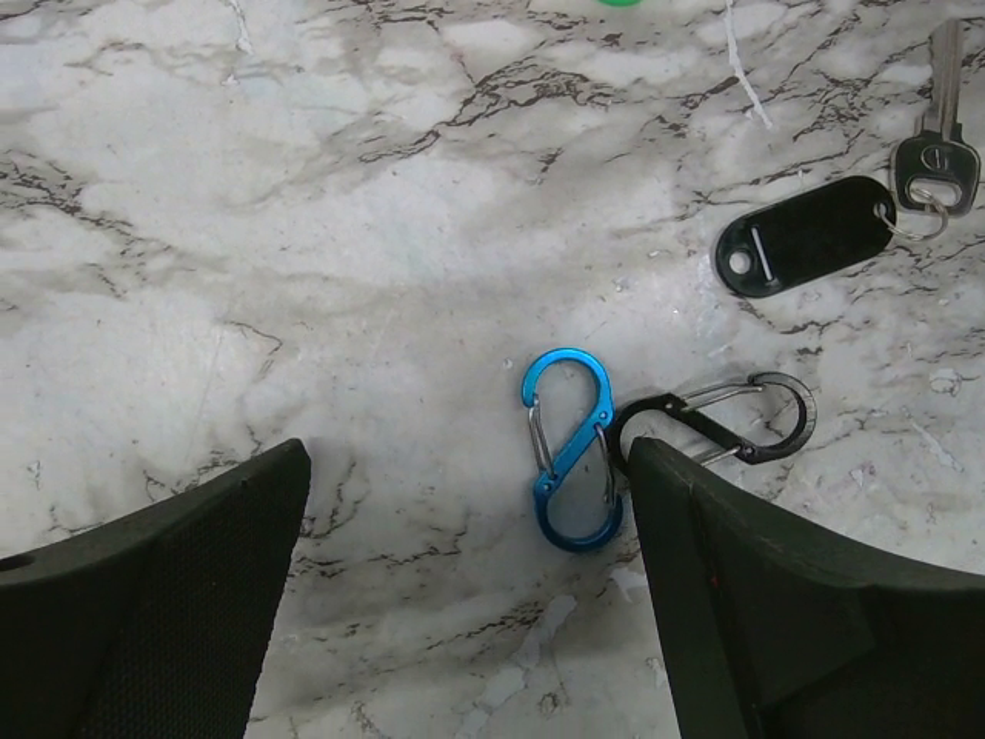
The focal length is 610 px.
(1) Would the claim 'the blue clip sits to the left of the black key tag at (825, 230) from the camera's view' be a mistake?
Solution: No.
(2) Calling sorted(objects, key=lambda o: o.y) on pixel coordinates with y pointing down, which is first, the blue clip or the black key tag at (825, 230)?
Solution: The black key tag.
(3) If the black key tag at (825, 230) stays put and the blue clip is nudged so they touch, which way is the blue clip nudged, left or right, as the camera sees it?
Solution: Right.
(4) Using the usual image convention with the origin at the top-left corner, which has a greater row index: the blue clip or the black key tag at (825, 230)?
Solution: The blue clip.
